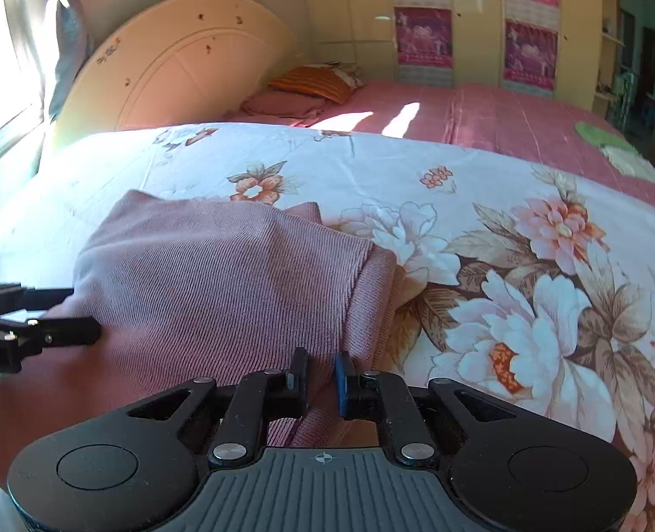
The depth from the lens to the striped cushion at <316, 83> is 1374 millimeters.
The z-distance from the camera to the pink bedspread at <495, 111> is 1090 millimeters.
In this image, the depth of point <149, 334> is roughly 133 millimeters.
